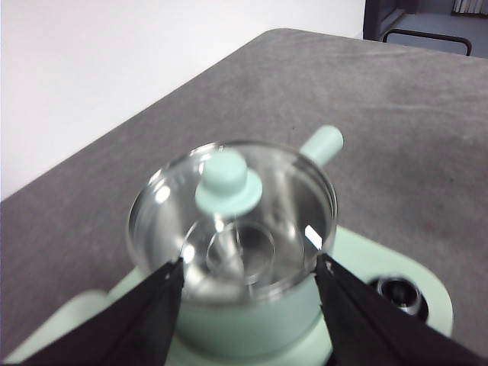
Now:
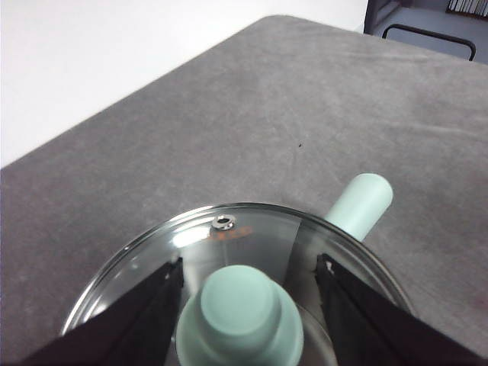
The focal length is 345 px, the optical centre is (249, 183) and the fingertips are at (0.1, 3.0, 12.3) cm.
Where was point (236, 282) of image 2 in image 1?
[224, 162]
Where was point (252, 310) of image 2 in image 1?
[232, 172]
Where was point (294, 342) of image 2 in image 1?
[256, 191]
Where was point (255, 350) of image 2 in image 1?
[234, 189]
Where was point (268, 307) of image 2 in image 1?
[240, 172]
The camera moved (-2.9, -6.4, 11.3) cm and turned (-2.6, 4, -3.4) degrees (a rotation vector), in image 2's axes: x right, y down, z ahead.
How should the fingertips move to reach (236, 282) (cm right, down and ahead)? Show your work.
In image 1: (224, 162)
Lens distortion: small
Without the rotation = (224, 162) rotated by (2.6, -4, 3.4) degrees = (201, 144)
Disparity in y = 144 - 282 = -138 px
Pixels from centre = 144 - 183 = -39 px
Depth = (focal length * move down - pixels from centre * move ahead) / disparity = (345 * (-6.4) - (-39) * 11.3) / (-138) = (-2208 - (-440.7)) / (-138) = -1767.3 / (-138) = 12.8 cm
Right of the camera = (x - centre x) * depth / focal length = (236 - 249) * 12.8 / 345 = -0.5 cm
Down from the camera = (y - centre y) * depth / focal length = (282 - 183) * 12.8 / 345 = 3.7 cm
From the fingertips = (right, down, depth) - fingertips = (-0.5, 3.7, 12.8) - (0.1, 3.0, 12.3) = (-0.6, 0.7, 0.5) cm
If I closed now, would that point be between the fingertips? yes
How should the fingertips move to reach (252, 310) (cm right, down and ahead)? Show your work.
In image 1: (232, 172)
Lens distortion: small
Without the rotation = (232, 172) rotated by (2.6, -4, 3.4) degrees = (209, 154)
Disparity in y = 154 - 310 = -156 px
Pixels from centre = 154 - 183 = -29 px
Depth = (focal length * move down - pixels from centre * move ahead) / disparity = (345 * (-6.4) - (-29) * 11.3) / (-156) = (-2208 - (-327.7)) / (-156) = -1880.3 / (-156) = 12.1 cm
Right of the camera = (x - centre x) * depth / focal length = (252 - 249) * 12.1 / 345 = 0.1 cm
Down from the camera = (y - centre y) * depth / focal length = (310 - 183) * 12.1 / 345 = 4.5 cm
From the fingertips = (right, down, depth) - fingertips = (0.1, 4.5, 12.1) - (0.1, 3.0, 12.3) = (0.0, 1.5, -0.2) cm
If I closed now, would that point be between the fingertips? maybe
